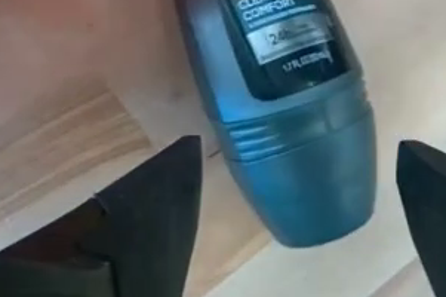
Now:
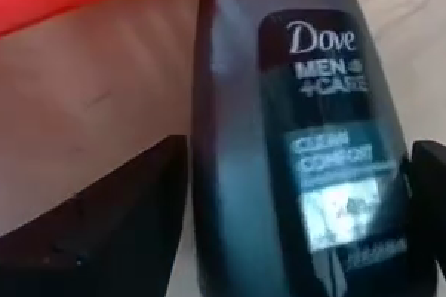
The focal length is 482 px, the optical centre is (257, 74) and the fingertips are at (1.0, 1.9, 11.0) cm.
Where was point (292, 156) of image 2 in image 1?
[239, 11]
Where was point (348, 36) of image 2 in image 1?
out of view
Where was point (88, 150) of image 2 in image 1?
[98, 25]
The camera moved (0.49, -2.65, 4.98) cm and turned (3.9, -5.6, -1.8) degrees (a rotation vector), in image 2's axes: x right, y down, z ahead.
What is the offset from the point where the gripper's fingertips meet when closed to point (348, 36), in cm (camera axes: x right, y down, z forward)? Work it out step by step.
Match in image 1: out of view, so can't triangulate
Estimated depth: about 9.4 cm
Right of the camera = (x - centre x) * depth / focal length = (348 - 257) * 9.4 / 482 = 1.8 cm
Down from the camera = (y - centre y) * depth / focal length = (36 - 74) * 9.4 / 482 = -0.7 cm
Offset = (right, down, depth) - fingertips = (1.8, -0.7, 9.4) - (1.0, 1.9, 11.0) = (0.8, -2.6, -1.6) cm
Would closing now pinch that exact spot? no
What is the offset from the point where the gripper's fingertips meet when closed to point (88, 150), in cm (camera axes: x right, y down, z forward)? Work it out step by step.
Match in image 1: (98, 25)
Lens distortion: small
With the camera's turn undone = (98, 25) rotated by (-3.9, 5.6, 1.8) degrees = (150, 55)
Shift in y = 55 - 150 = -95 px
Pixels from centre = 55 - 74 = -19 px
Depth = (focal length * move down - pixels from centre * move ahead) / shift = (482 * (-2.65) - (-19) * 4.98) / (-95) = (-1277.3 - (-94.62)) / (-95) = -1182.68 / (-95) = 12.4 cm
Right of the camera = (x - centre x) * depth / focal length = (88 - 257) * 12.4 / 482 = -4.3 cm
Down from the camera = (y - centre y) * depth / focal length = (150 - 74) * 12.4 / 482 = 2.0 cm
Offset = (right, down, depth) - fingertips = (-4.3, 2.0, 12.4) - (1.0, 1.9, 11.0) = (-5.3, 0.1, 1.4) cm
Would closing now pinch that exact spot? no
